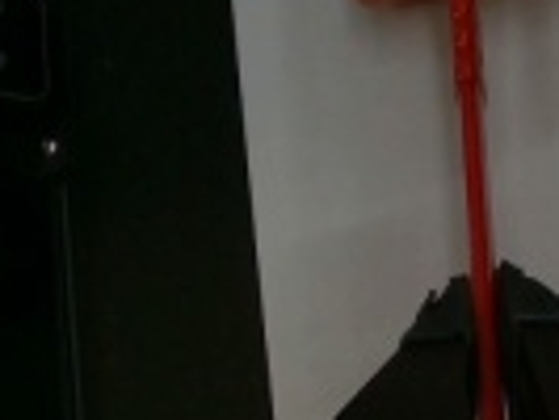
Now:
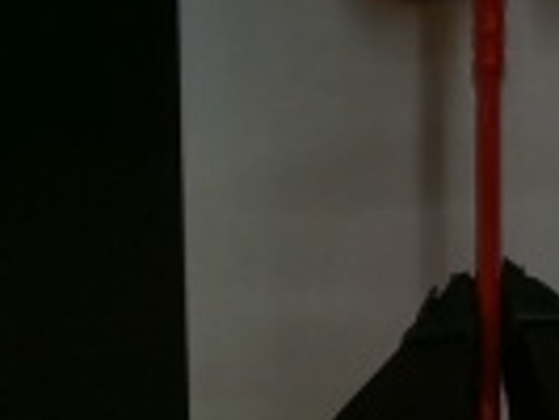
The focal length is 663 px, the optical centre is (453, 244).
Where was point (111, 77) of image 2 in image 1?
[186, 132]
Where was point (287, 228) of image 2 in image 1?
[342, 225]
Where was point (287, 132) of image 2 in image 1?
[335, 140]
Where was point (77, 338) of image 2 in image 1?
[175, 364]
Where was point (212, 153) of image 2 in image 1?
[273, 175]
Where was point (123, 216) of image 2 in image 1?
[205, 248]
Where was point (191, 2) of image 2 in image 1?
[246, 51]
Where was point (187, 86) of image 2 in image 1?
[248, 123]
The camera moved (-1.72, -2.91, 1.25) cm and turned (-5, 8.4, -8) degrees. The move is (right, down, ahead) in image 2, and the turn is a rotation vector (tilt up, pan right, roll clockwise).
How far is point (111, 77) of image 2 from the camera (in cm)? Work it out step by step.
Match in image 1: (186, 132)
Lens distortion: small, but non-square pixels can throw off triangulation
Depth ≈ 22.8 cm
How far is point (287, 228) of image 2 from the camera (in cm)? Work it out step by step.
Match in image 1: (342, 225)
Lens distortion: small
Corrected for the turn = (342, 225) rotated by (5, -8.4, 8) degrees = (246, 142)
Parallax in y = 142 - 228 = -86 px
Pixels from centre = 142 - 244 = -102 px
Depth = (focal length · move down - pixels from centre · move ahead) / parallax = (663 · (-2.91) - (-102) · 1.25) / (-86) = (-1929.33 - (-127.5)) / (-86) = -1801.83 / (-86) = 21.0 cm
